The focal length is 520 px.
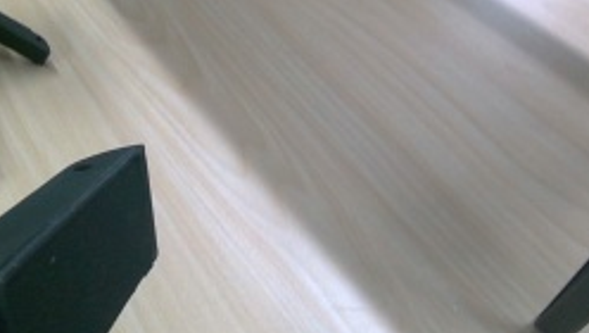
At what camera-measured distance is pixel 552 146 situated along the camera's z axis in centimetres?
29.5

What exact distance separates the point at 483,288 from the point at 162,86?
0.774 feet

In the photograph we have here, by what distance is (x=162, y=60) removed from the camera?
36.5 cm

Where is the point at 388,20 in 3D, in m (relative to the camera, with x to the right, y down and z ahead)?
(0.069, -0.106, 0.365)

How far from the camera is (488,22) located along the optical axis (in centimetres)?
35.4

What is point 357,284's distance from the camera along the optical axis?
26.4 cm

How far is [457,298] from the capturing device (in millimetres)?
255

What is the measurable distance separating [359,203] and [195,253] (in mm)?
92

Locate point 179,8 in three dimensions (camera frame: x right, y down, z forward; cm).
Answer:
(-8.6, -12.0, 39.3)

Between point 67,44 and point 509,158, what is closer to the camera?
point 509,158

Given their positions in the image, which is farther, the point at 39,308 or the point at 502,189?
the point at 502,189

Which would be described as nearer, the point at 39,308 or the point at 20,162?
the point at 39,308

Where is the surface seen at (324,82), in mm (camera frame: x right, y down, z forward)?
(20, -56, 340)

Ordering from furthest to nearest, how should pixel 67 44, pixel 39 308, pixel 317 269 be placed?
pixel 67 44 → pixel 317 269 → pixel 39 308

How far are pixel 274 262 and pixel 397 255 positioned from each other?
0.212ft

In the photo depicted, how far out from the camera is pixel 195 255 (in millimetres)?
283

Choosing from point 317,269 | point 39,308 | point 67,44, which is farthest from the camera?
point 67,44

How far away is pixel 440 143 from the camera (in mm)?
304

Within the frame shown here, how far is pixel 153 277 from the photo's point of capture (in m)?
0.279

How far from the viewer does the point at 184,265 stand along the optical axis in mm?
281

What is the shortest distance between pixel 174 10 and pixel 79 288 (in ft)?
1.149

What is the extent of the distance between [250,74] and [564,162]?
20.5 cm
